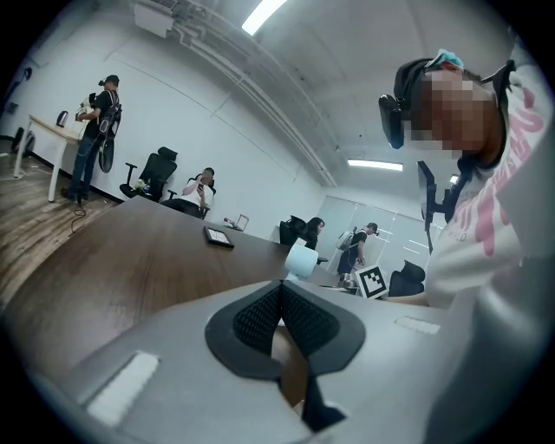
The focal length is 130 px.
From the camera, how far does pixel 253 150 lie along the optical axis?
2.576 meters

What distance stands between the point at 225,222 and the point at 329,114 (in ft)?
11.506

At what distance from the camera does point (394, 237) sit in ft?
8.106

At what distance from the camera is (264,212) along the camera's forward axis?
3.181m

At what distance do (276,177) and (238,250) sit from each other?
2.813 m

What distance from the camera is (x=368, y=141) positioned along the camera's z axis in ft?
8.785

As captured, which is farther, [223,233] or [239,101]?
[239,101]

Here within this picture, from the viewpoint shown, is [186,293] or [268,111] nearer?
[186,293]

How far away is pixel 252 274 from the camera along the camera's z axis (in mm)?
411

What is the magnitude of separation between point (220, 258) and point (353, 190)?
4.132m

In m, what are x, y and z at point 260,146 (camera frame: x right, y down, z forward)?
(-0.404, -1.579, 2.643)

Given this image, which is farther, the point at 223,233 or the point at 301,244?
the point at 301,244

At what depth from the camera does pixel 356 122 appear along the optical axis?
238.4cm

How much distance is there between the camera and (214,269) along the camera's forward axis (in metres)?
0.332

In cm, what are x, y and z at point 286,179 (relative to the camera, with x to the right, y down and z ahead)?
(19.8, -101.7, 332.3)

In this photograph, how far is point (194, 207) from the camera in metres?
1.629

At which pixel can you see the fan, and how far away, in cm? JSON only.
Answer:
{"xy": [302, 257], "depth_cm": 25.4}

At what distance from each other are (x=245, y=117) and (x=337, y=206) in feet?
11.054
